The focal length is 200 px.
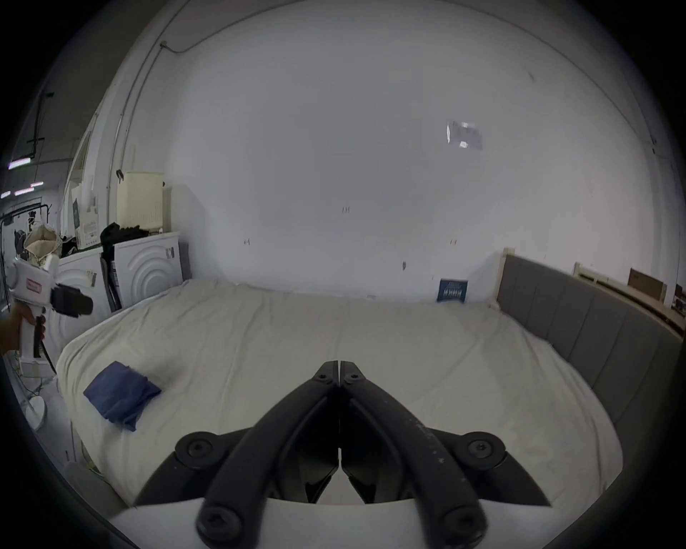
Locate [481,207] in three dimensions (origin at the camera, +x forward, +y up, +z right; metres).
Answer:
(0.945, 0.383, 0.786)

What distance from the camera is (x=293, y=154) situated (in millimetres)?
1044

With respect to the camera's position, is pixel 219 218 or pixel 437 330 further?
pixel 219 218

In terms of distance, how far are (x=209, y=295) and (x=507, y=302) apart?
1.585 m

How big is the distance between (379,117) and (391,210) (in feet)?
1.831

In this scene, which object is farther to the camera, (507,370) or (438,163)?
(438,163)

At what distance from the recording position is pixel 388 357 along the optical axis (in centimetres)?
57.8

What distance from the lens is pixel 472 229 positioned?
0.987 meters

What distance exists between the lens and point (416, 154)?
3.081ft

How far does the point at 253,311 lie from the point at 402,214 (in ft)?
2.919

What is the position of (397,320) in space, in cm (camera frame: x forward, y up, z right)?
(82.6, -19.2, 22.8)

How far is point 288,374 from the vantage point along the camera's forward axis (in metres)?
0.489

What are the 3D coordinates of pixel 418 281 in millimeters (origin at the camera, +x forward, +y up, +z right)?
(1110, -37, 433)

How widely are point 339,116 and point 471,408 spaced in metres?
1.404

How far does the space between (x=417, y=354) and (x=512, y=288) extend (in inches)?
26.85

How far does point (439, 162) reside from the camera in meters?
0.927

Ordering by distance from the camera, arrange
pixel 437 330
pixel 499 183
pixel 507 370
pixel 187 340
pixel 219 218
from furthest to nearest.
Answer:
1. pixel 219 218
2. pixel 499 183
3. pixel 437 330
4. pixel 187 340
5. pixel 507 370

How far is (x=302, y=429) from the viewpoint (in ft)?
0.181

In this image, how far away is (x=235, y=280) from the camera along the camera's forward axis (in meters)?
1.316

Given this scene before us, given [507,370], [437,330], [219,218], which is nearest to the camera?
[507,370]

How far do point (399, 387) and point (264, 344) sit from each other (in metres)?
0.436

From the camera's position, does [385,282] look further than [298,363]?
Yes

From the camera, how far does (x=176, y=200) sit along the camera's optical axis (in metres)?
1.266
